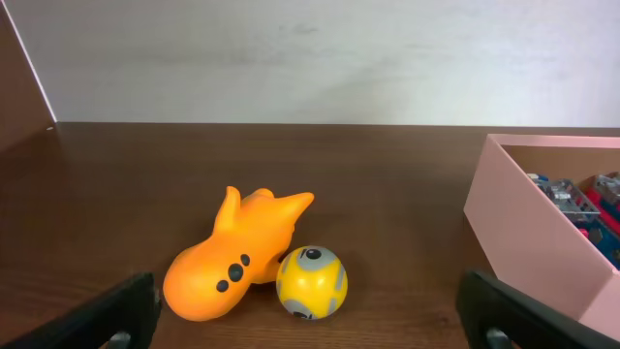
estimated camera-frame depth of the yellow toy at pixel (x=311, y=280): 0.239 m
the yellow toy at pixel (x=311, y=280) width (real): 0.057 m
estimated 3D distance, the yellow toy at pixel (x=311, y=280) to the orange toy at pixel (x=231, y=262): 0.064 m
